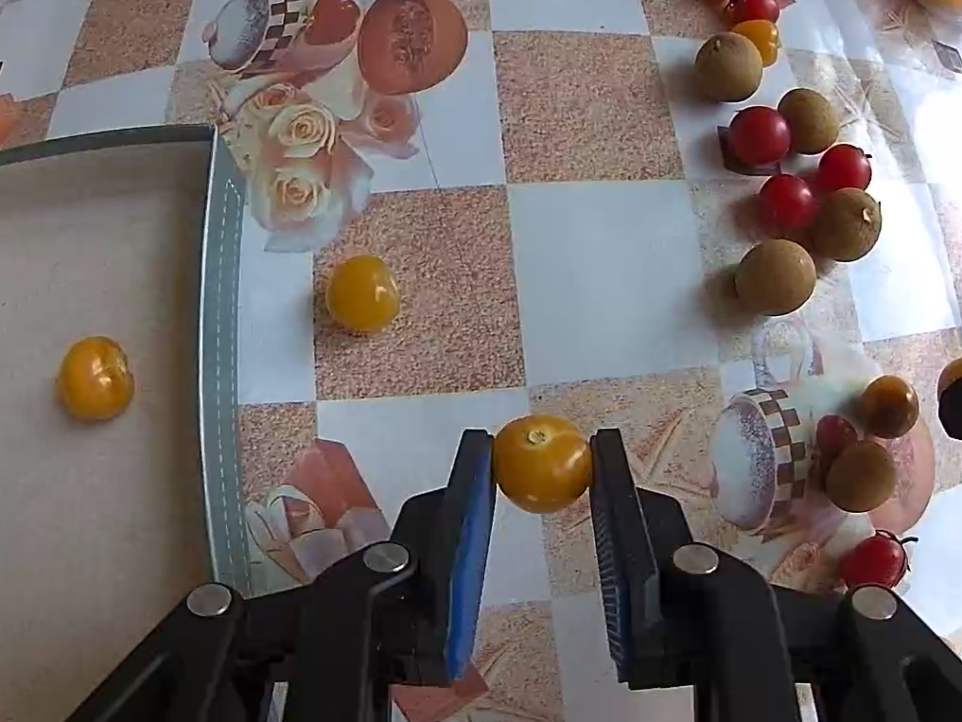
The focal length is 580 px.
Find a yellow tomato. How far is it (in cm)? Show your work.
Position in the image: (543, 463)
Endpoints: (542, 413), (542, 514)
Span in pixels = 514 - 413 = 101 px
Real span ≈ 2.0 cm
Distance = focal length * real span / span in pixels = 580 * 2.0 / 101 = 11.5 cm
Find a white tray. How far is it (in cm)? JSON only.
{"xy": [220, 256], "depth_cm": 14.8}
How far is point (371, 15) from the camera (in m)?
0.200
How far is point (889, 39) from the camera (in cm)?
24.3
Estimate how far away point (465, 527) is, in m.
0.087
